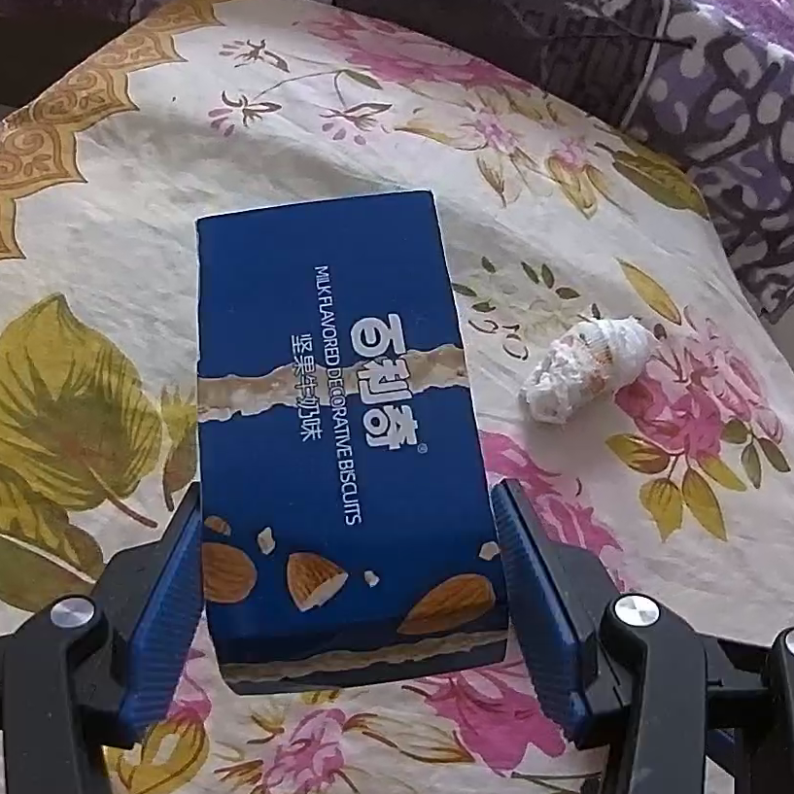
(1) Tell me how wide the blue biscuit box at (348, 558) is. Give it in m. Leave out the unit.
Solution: 0.052
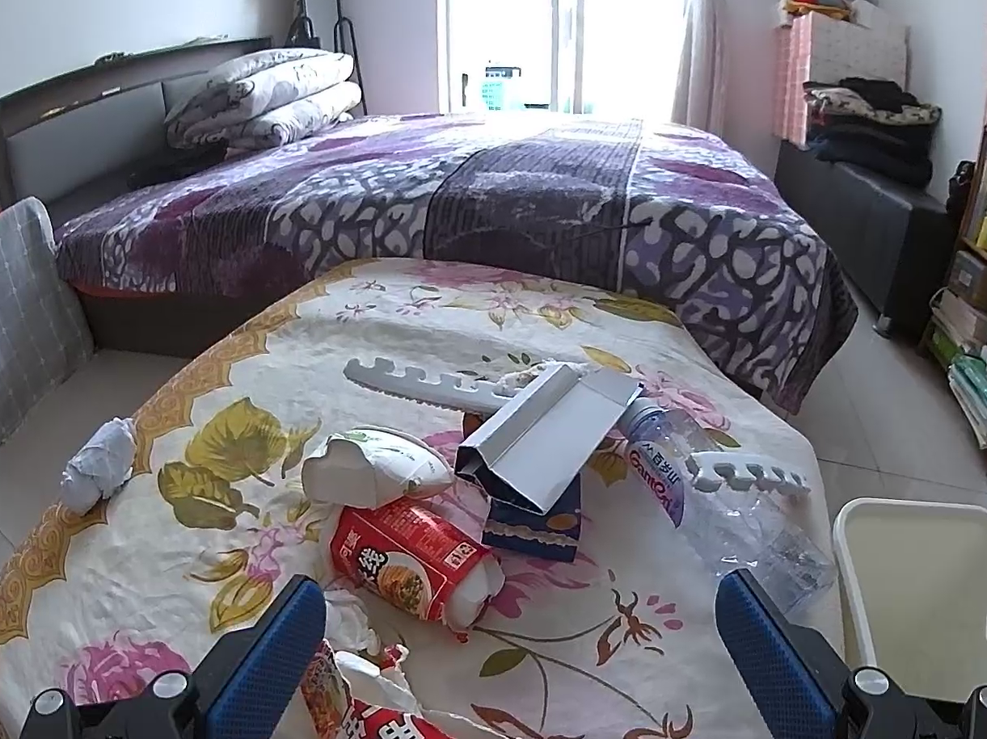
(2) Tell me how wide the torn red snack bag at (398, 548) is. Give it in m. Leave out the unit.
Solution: 0.053
